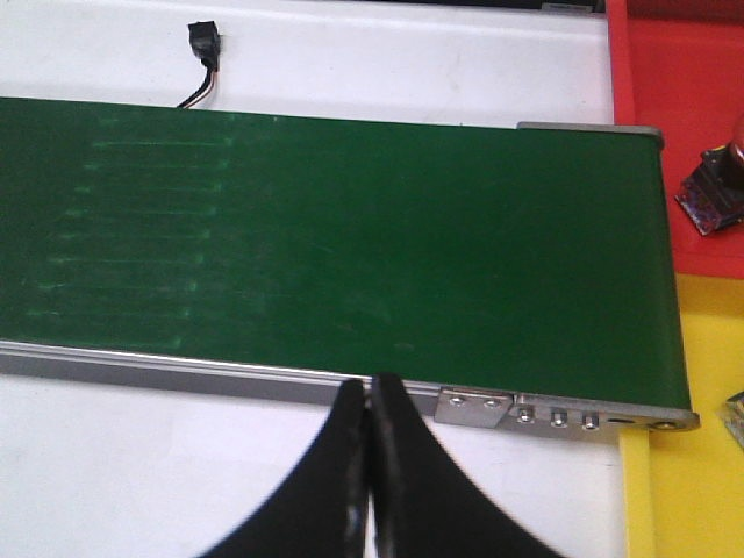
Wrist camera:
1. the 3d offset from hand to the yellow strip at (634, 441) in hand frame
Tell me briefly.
Move 13 cm right, 11 cm down and 14 cm forward.
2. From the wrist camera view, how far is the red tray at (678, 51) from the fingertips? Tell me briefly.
About 43 cm straight-line.
